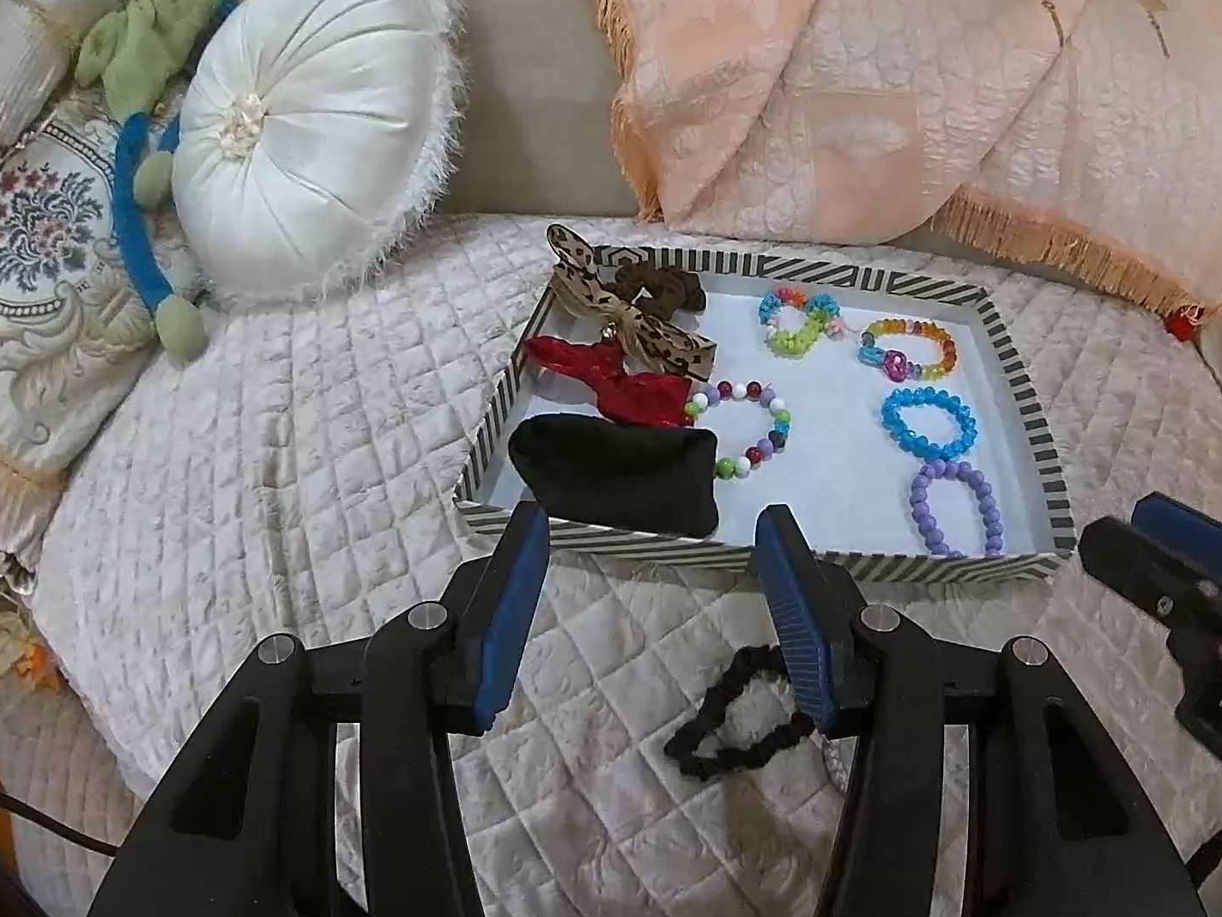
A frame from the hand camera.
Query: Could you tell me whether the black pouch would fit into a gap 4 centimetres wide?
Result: No.
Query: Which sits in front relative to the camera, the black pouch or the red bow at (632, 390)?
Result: The black pouch.
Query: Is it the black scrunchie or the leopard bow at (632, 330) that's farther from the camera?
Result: The leopard bow.
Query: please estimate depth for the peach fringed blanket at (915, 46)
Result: About 33.0 centimetres.
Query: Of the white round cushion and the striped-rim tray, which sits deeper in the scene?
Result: The white round cushion.
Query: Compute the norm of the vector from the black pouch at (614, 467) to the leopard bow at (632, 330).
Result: About 11.7 centimetres.
